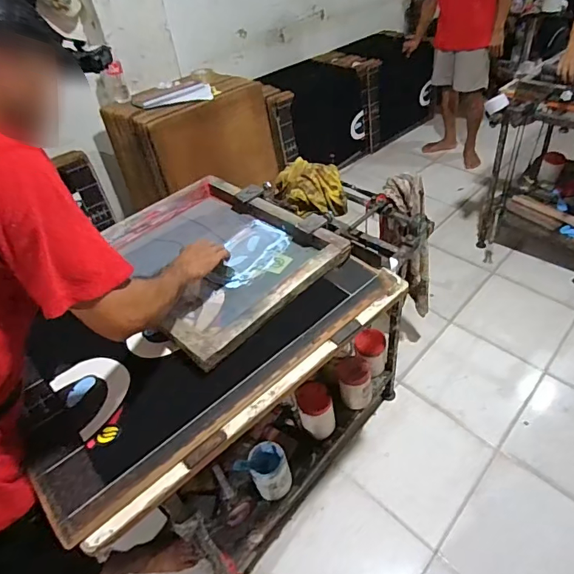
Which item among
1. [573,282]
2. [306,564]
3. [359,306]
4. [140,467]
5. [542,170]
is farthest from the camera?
[542,170]

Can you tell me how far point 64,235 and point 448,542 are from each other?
1358 millimetres

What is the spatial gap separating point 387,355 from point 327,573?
0.659 m

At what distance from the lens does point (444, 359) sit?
181.8 cm

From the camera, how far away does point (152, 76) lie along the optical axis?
6.869ft

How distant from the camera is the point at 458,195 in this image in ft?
8.490

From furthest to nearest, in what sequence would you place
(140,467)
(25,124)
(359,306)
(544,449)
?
(544,449), (359,306), (140,467), (25,124)

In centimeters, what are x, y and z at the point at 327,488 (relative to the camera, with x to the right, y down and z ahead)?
(13.8, 65.6, 150.9)

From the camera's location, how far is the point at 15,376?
0.737m

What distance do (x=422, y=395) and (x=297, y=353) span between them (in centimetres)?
96.7

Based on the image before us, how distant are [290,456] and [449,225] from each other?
165.5cm

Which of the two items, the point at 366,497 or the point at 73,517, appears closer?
the point at 73,517

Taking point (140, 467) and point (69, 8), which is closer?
point (140, 467)

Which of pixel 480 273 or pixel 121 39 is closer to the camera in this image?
pixel 121 39

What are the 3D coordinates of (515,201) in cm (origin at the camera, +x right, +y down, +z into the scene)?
(116.1, -43.2, 214.8)

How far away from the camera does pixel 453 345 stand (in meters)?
1.863

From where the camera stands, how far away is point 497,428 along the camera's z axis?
1.587 meters

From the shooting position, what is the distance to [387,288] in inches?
41.96

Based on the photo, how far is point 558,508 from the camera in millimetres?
1336

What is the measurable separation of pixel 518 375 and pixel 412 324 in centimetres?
46.0

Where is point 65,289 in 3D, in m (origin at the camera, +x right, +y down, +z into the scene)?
(-0.302, 0.001, 0.634)

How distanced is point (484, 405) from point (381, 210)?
0.890 m

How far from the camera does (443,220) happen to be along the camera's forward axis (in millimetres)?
2478
